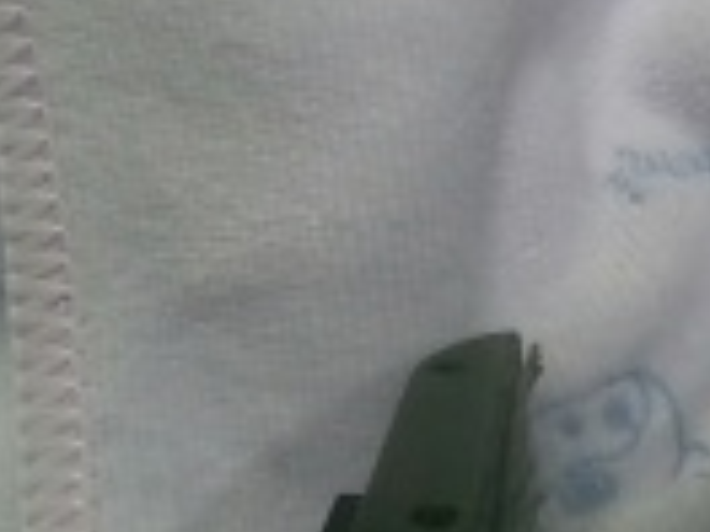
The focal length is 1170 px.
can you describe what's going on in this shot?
a pale, whitish piece of fabric fills most of the view, with zigzag stitching running down the left edge. a dark green gripper part pokes up from the bottom, and there's a blue cartoon face printed at the lower right with some faint blue lettering above it.
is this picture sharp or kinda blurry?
it's pretty blurry and low-res, with soft, dull lighting.
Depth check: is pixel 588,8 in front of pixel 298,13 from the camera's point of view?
no
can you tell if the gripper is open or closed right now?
not for sure, since only one dark green piece of it shows clearly at the bottom of the frame.
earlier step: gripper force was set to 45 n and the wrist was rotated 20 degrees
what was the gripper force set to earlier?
it was set to 45 n.
